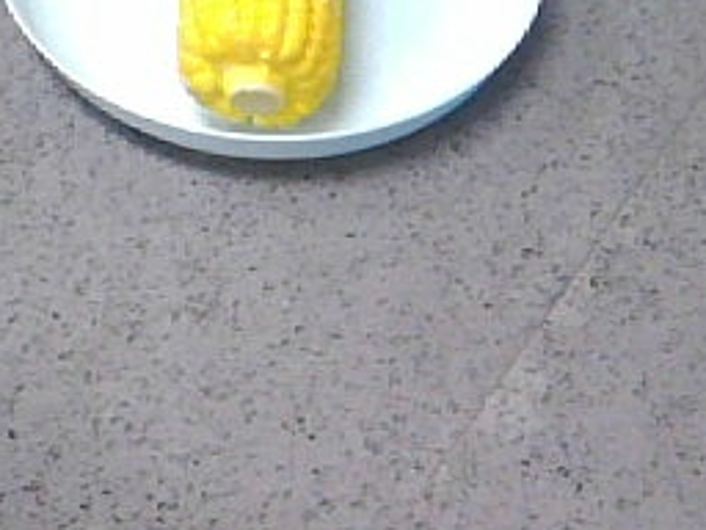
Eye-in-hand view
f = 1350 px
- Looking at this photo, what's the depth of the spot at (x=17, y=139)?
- 16.8 inches
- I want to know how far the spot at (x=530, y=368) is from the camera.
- 15.3 inches
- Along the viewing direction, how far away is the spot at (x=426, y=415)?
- 14.9 inches
